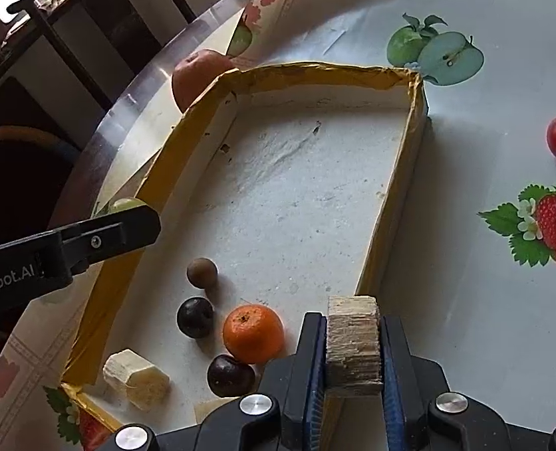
Pixel <389, 4> — depth, in millimeters? No need to be exact. Answer: 353 mm
Find the depth of pixel <386, 57>. Use millimeters. No need to be exact. Answer: 335 mm
I'm checking: pixel <253, 371> further than 300 mm from the camera? Answer: no
Camera distance of pixel <116, 41>, in millimeters? No need to be exact. Answer: 1054 mm
depth from camera for pixel <487, 20>
Use millimeters. No need to be exact. Answer: 290 mm
depth of pixel <49, 16>
Use millimeters. No need to be exact. Answer: 920 mm
Depth to pixel <511, 188>, please. Use millimeters. No need to be exact. Answer: 229 mm
